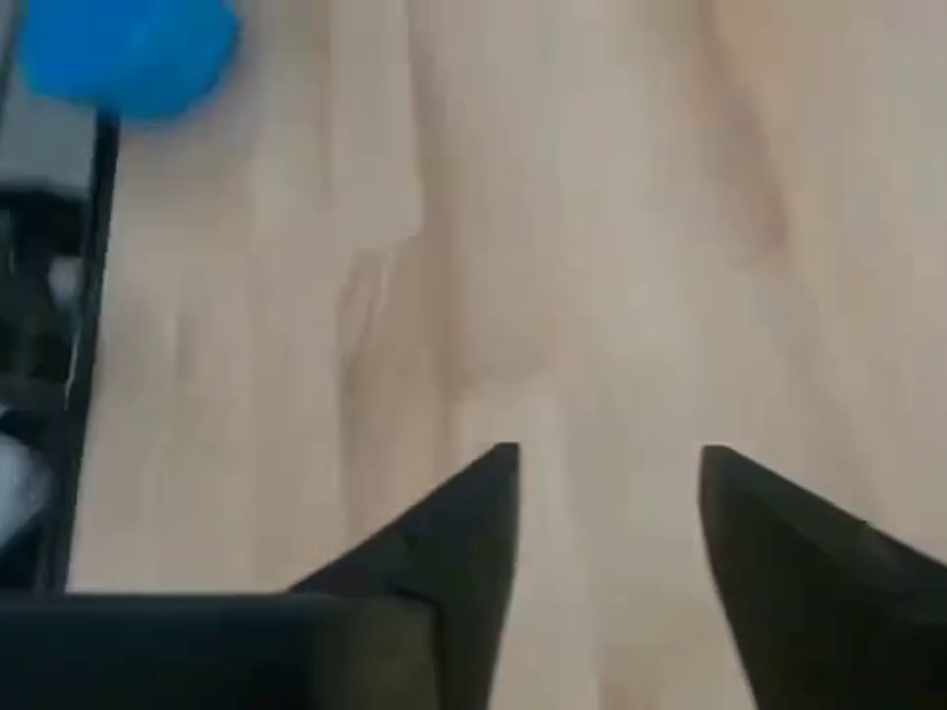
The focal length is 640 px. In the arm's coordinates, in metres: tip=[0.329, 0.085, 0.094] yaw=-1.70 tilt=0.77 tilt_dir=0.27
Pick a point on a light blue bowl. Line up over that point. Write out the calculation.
Light blue bowl: pixel (121, 56)
Going straight down, the gripper lands at: (717, 523)
Error right in the image ≈ -0.279 m
Error up in the image ≈ 0.239 m
Image right, in the arm's axes = (cos(yaw), sin(yaw)) = (cos(-1.70), sin(-1.70)) = (-0.129, -0.992)
Image up, in the arm's axes = (-sin(yaw), cos(yaw)) = (0.992, -0.129)
Move = error right * image right + error up * image up = -0.279 * (-0.129, -0.992) + 0.239 * (0.992, -0.129) = (0.273, 0.246) m
Goal = tip + move = (0.329, 0.085) + (0.273, 0.246) = (0.602, 0.331) m
Distance to move = sqrt(0.273^2 + 0.246^2) = 0.367 m
Lined up already (within 0.02 m)? 0.367 >= 0.02, so no
